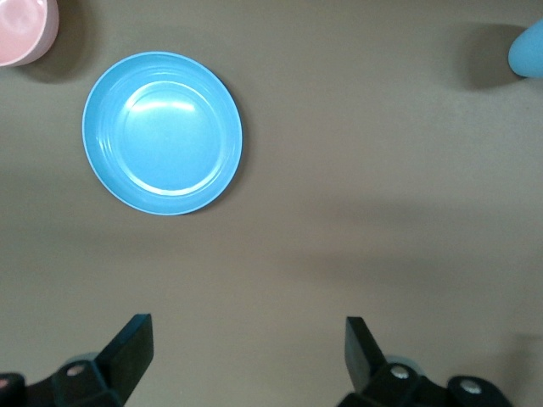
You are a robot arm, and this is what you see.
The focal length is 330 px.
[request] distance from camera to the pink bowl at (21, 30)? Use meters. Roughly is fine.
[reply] Depth: 0.39 meters.
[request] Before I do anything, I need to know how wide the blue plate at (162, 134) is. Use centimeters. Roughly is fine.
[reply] Approximately 20 centimeters.
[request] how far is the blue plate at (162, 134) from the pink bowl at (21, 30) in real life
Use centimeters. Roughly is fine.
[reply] Just about 20 centimeters.
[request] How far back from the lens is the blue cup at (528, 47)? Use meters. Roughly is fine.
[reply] I'd say 0.37 meters.
